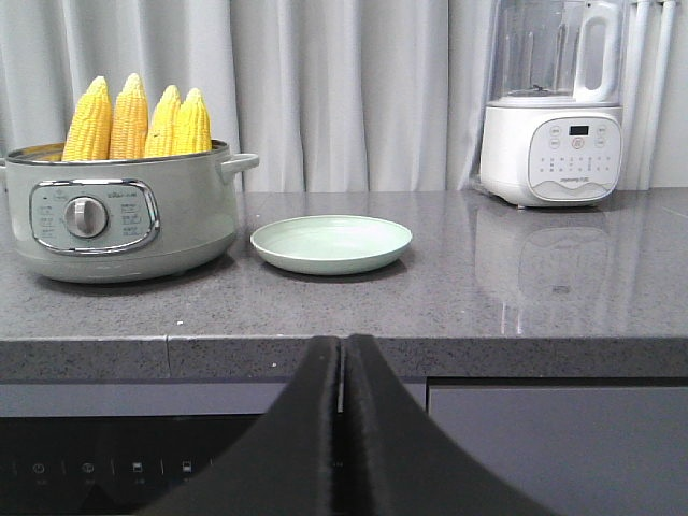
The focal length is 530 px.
Between the corn @ (138, 123) and the white blender @ (550, 108), how far is it? In mm, please. A rough figure will do.
603
Between the mint plate @ (331, 243) and the point at (151, 483), how far is it? In mm, please. A rough figure will do.
348
Between the point at (588, 481) and the point at (149, 259), how far is it? In mm, please. A rough figure will do.
479
Between the point at (542, 111) and the point at (402, 142), how far is it? In mm, please. A rough figure will do.
290
Between the point at (445, 86) and the point at (553, 271), how far is it? In mm, please. A rough figure will do.
520
The corn @ (138, 123) and the point at (542, 111): which one is nearer to the camera?
corn @ (138, 123)
For this image, determine the depth of the point at (151, 483). In mm, please. A rough figure will do.
515
